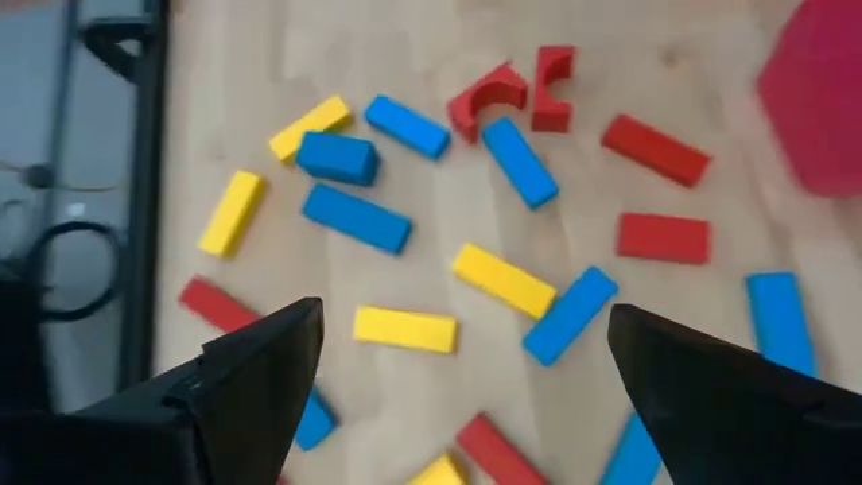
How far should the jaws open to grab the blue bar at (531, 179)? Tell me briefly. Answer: Approximately 1.1 inches.
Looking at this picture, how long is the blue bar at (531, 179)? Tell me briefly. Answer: Estimated 3.1 inches.
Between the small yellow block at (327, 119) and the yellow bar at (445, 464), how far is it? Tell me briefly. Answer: Close to 11.4 inches.
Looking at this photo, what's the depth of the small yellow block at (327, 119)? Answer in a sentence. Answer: Its depth is about 14.9 inches.
